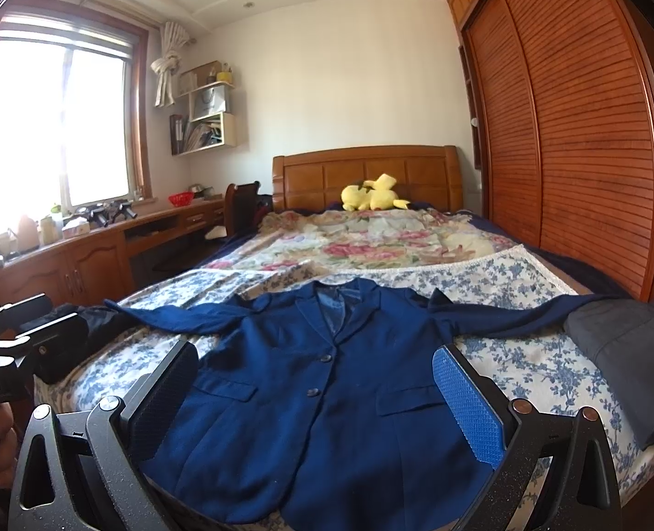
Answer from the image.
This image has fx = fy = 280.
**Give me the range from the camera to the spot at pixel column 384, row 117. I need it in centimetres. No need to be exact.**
about 198 centimetres

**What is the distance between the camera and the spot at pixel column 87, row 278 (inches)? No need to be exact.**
about 38 inches

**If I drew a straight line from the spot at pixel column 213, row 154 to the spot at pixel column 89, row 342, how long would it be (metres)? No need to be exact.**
about 2.22 metres

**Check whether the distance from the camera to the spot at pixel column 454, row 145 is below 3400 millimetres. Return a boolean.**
true

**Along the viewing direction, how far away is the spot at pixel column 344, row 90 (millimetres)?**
about 1959 millimetres

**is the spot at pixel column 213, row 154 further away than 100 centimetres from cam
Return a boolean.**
true

